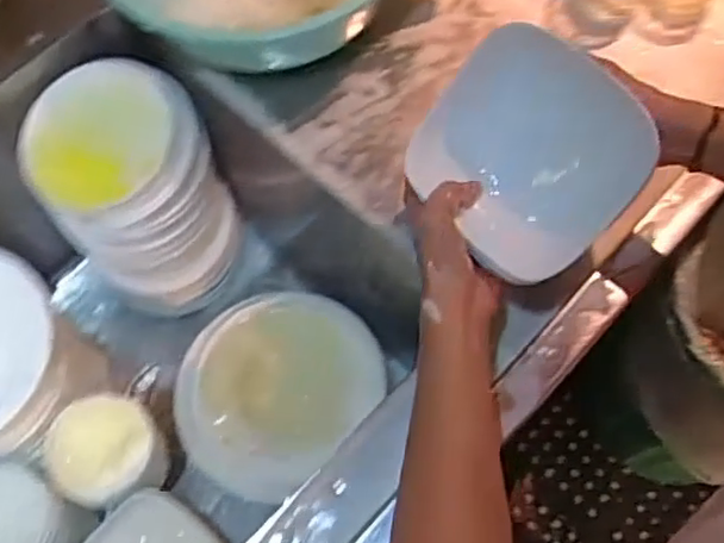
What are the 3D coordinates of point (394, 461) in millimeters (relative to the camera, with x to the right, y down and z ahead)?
(27, 157, 632)

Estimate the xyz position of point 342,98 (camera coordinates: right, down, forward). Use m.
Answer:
(-0.020, -0.176, 0.780)

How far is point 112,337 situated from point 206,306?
0.13 metres

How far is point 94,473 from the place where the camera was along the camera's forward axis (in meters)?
0.83

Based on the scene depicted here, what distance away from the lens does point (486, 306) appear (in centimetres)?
56.3

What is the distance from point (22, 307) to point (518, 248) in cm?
59.6

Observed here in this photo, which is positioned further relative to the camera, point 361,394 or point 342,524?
point 361,394

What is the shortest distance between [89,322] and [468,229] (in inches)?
27.06

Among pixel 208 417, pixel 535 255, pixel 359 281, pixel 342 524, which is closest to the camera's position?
pixel 535 255

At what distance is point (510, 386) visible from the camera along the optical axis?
62.8cm

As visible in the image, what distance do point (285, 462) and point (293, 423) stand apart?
0.04 metres

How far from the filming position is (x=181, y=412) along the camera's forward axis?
2.955ft

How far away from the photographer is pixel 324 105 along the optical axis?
78.0cm

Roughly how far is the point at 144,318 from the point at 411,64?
0.51 metres

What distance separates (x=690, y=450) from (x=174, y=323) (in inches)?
29.51

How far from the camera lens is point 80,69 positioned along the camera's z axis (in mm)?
807

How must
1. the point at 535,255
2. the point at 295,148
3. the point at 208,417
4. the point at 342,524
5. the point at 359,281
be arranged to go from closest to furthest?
the point at 535,255, the point at 342,524, the point at 295,148, the point at 208,417, the point at 359,281

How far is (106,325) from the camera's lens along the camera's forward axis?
105.4 centimetres

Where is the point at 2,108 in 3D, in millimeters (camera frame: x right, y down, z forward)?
(-374, -169, 797)

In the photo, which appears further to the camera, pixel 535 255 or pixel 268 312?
pixel 268 312

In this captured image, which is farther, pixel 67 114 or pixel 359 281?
pixel 359 281

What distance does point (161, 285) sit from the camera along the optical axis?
0.98 metres

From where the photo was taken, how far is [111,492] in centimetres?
82.7
